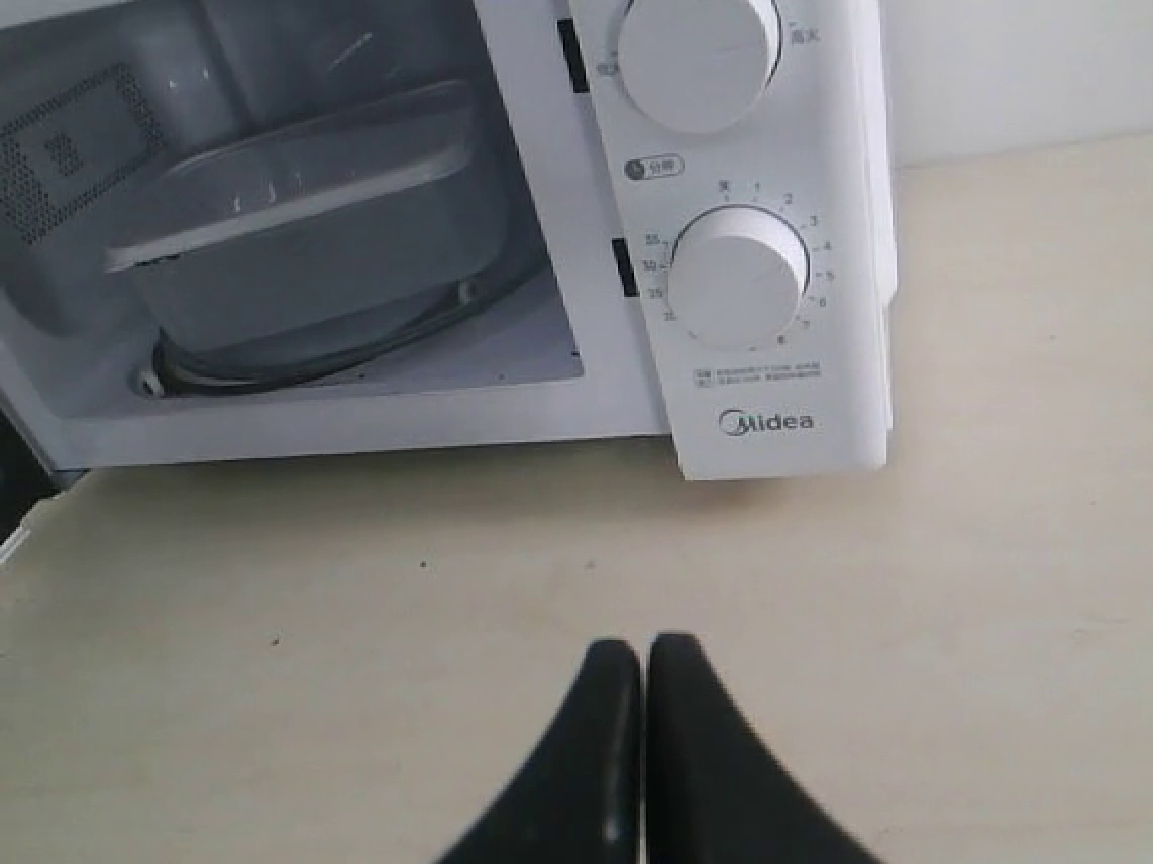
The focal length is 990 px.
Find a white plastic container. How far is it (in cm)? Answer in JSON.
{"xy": [338, 217], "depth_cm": 46.0}
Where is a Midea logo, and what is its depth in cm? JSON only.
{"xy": [738, 422], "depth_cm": 37.4}
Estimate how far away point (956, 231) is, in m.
0.563
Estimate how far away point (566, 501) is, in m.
0.440
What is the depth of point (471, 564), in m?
0.420
